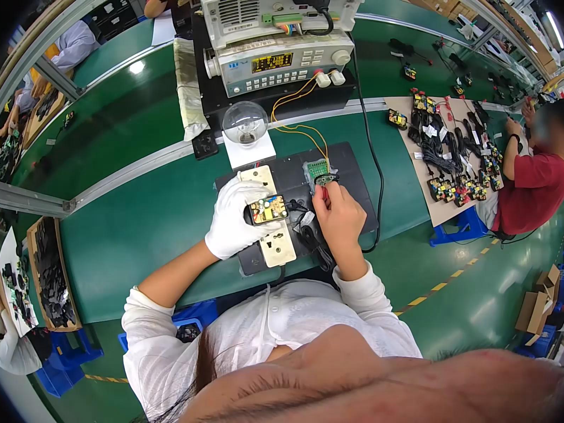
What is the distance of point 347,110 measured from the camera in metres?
0.453

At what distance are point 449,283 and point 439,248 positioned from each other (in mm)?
411

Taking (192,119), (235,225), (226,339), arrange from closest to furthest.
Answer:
(226,339) → (235,225) → (192,119)

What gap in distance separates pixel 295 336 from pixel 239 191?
22.0cm

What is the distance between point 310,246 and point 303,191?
102mm

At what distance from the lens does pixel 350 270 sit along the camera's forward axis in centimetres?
37.2

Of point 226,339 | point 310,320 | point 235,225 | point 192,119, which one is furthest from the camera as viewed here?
point 192,119

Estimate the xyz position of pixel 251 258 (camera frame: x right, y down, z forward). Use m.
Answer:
(-0.054, 0.084, 0.380)

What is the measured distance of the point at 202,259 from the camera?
34.5 centimetres

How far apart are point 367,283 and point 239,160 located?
34.0 centimetres

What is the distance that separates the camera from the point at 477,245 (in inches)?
51.89

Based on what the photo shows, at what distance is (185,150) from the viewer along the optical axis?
1.386 ft

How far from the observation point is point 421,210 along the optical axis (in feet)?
1.456

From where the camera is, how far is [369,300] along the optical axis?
390 mm

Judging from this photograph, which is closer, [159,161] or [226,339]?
[226,339]

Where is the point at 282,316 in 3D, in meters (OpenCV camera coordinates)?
(-0.001, 0.149, 0.282)

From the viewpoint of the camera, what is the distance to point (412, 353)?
0.208 metres

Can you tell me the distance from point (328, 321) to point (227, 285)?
0.702 feet

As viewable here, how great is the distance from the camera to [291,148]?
0.405 metres

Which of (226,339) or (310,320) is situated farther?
(310,320)

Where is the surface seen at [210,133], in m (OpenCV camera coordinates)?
(-0.152, -0.165, 0.420)

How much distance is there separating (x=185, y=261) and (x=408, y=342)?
1.250 ft
